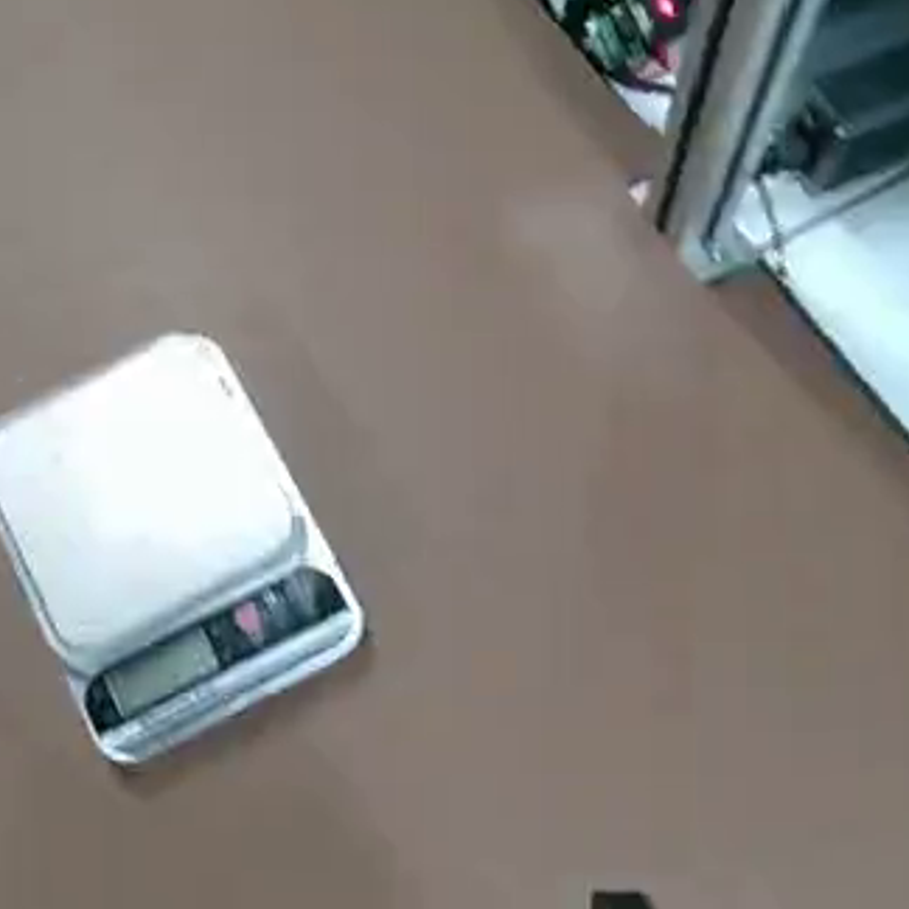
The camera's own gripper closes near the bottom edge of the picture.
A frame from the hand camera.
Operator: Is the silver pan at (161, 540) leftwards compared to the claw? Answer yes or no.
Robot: Yes
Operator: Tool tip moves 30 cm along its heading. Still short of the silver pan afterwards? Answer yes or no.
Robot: Yes
